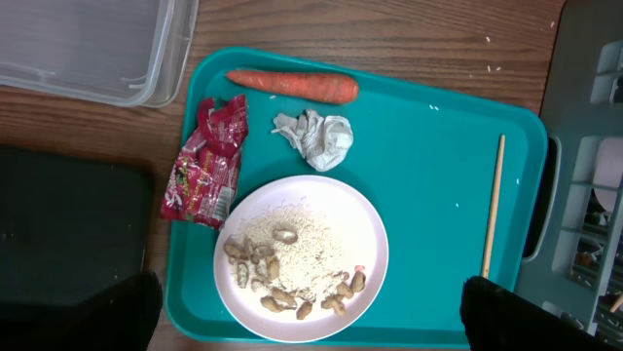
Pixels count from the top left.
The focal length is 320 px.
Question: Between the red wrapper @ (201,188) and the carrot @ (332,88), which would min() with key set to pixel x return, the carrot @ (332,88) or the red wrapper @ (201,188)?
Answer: The red wrapper.

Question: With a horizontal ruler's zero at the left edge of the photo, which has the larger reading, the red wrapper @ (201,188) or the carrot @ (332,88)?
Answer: The carrot.

